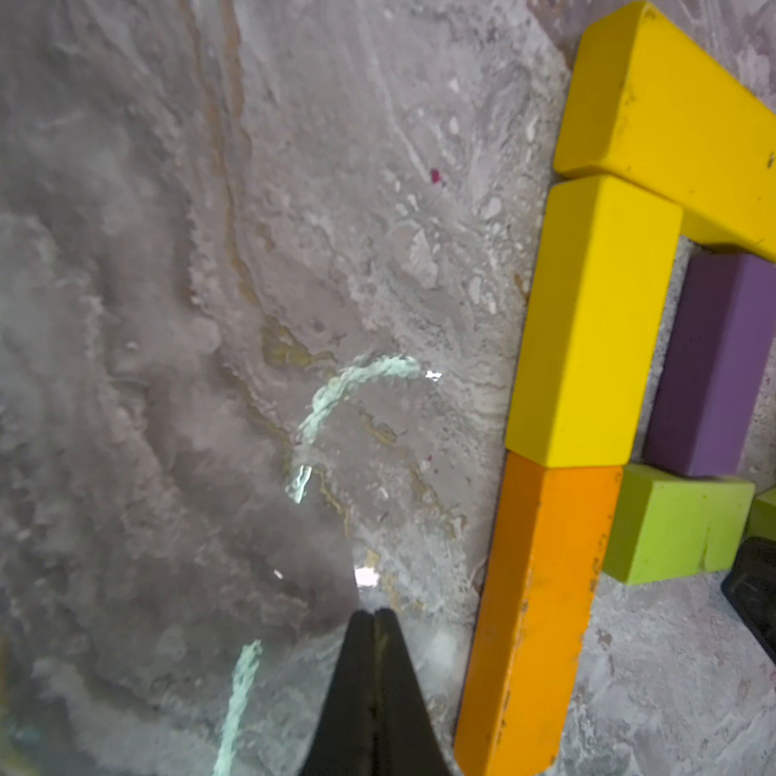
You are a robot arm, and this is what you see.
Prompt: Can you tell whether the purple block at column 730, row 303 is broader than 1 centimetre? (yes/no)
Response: Yes

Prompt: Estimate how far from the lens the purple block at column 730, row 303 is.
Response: 12.1 centimetres

